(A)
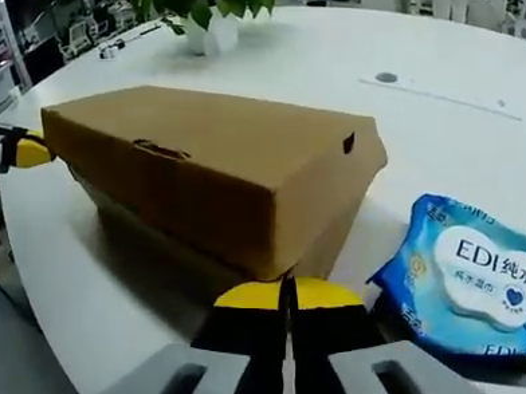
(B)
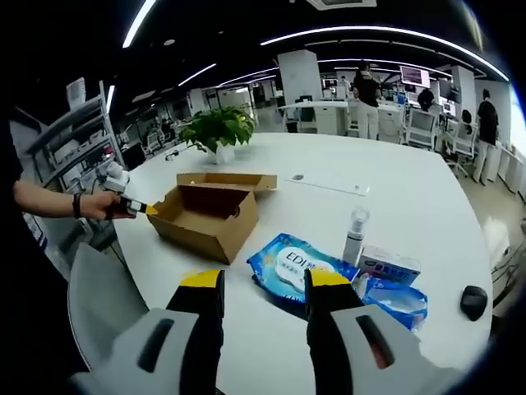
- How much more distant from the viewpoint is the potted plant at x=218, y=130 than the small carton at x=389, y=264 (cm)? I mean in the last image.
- by 54.0 cm
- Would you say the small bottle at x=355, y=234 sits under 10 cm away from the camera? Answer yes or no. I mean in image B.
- no
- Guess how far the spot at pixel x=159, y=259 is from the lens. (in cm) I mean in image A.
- It's 26.3 cm away.
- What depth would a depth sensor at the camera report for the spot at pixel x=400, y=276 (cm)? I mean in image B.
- About 19.4 cm.
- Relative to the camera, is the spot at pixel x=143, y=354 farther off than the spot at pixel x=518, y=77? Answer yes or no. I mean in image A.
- no
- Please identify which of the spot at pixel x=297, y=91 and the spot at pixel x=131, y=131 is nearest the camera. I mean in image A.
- It looks like the spot at pixel x=131, y=131 is nearer.
